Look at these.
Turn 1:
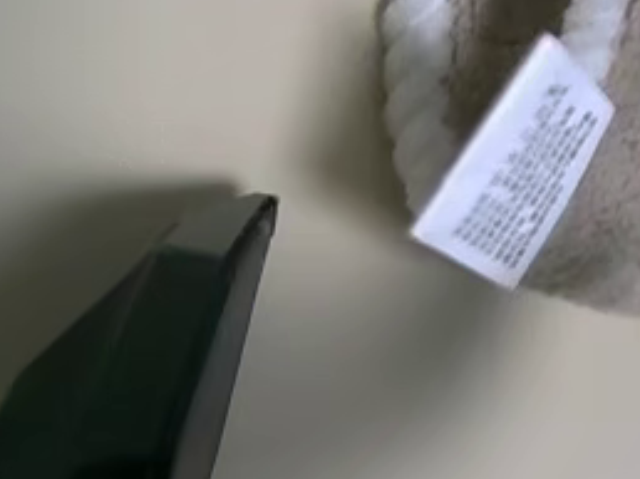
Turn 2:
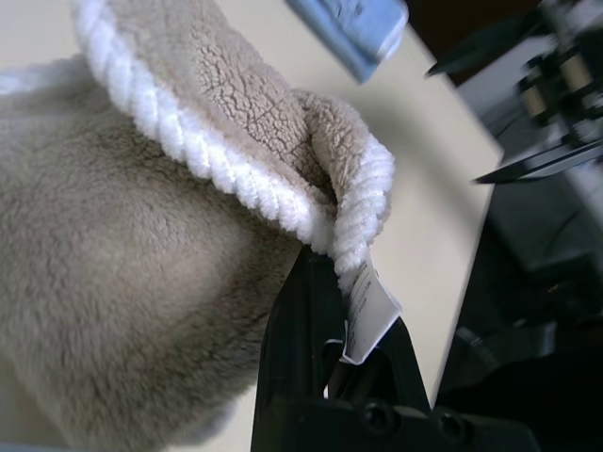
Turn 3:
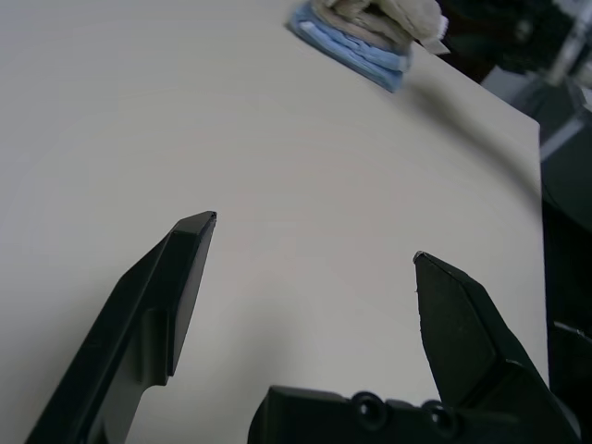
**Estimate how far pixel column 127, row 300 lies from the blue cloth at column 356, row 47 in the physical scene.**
The distance is about 410mm.

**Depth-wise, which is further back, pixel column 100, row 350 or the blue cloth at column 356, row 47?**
The blue cloth at column 356, row 47 is deeper.

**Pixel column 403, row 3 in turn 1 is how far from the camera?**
Around 152mm.

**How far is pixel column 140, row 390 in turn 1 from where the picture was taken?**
Close to 84mm.

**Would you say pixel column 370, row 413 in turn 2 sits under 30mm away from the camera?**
no

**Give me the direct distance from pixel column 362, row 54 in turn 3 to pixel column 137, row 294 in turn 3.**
Just about 409mm.

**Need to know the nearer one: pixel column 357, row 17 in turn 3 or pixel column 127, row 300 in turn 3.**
Pretty sure it's pixel column 127, row 300 in turn 3.

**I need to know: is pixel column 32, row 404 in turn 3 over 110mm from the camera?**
yes

